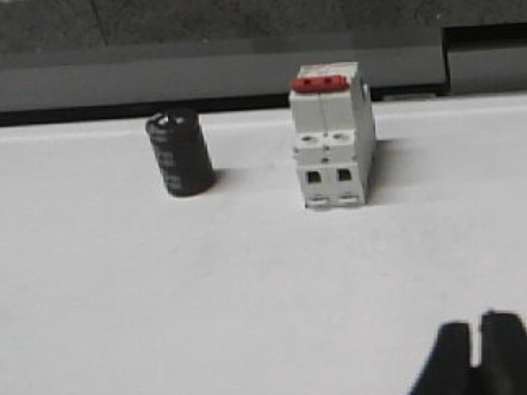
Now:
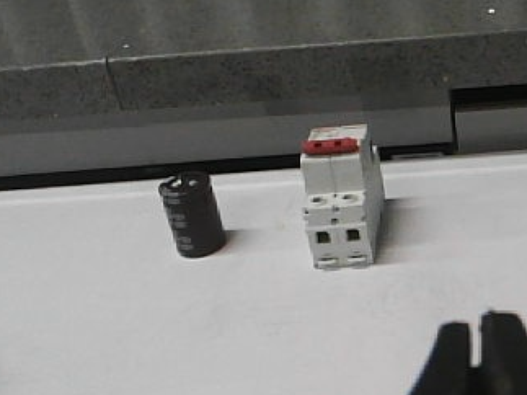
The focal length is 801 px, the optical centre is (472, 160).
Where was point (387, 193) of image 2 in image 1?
[378, 134]
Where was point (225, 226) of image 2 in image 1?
[214, 165]
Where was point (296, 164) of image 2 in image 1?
[284, 103]
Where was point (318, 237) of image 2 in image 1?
[309, 177]
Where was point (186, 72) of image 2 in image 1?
[172, 7]
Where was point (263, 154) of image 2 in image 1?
[251, 93]
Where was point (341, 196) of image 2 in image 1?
[332, 135]
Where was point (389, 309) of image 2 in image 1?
[380, 248]
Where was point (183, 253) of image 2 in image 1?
[172, 192]
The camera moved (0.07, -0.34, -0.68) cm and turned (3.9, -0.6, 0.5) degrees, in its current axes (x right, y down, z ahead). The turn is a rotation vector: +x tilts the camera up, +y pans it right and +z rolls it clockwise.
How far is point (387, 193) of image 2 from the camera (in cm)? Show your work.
Match in image 1: (378, 134)
Lens distortion: small
Without the rotation = (378, 134) rotated by (-3.9, 0.6, -0.5) degrees = (386, 189)
Disparity in y = 189 − 193 = -4 px, too small to triangulate
Depth ≈ 55.3 cm
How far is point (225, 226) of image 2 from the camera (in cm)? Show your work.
Match in image 1: (214, 165)
Lens distortion: small
Without the rotation = (214, 165) rotated by (-3.9, 0.6, -0.5) degrees = (223, 222)
Disparity in y = 222 − 226 = -4 px, too small to triangulate
Depth ≈ 53.1 cm
